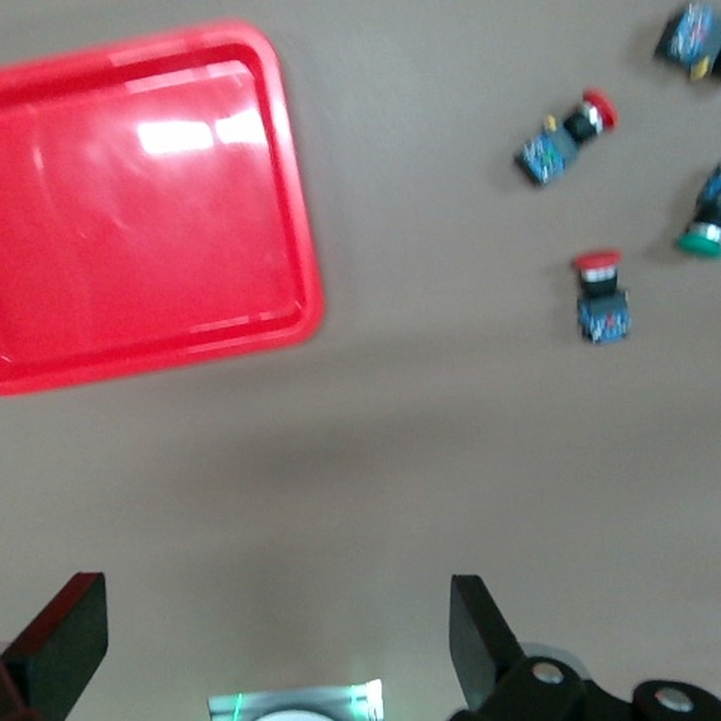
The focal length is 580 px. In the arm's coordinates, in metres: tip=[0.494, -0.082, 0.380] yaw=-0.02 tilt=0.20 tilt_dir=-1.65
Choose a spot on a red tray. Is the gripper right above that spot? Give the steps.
Red tray: pixel (101, 209)
Spot straight below the gripper: (309, 318)
Offset right in the image ≈ -0.184 m
Offset up in the image ≈ 0.096 m
Image right, in the arm's axes = (cos(yaw), sin(yaw)) = (cos(-0.02), sin(-0.02)) = (1.000, -0.020)
Image up, in the arm's axes = (-sin(yaw), cos(yaw)) = (0.020, 1.000)
Move = offset right · image right + offset up · image up = -0.184 · (1.000, -0.020) + 0.096 · (0.020, 1.000) = (-0.182, 0.100) m
Goal = tip + move = (0.494, -0.082) + (-0.182, 0.100) = (0.312, 0.018) m
Distance to move = √((-0.182)² + 0.100²) = 0.208 m
Lined up (within 0.02 m)? 0.208 ≥ 0.02, so no
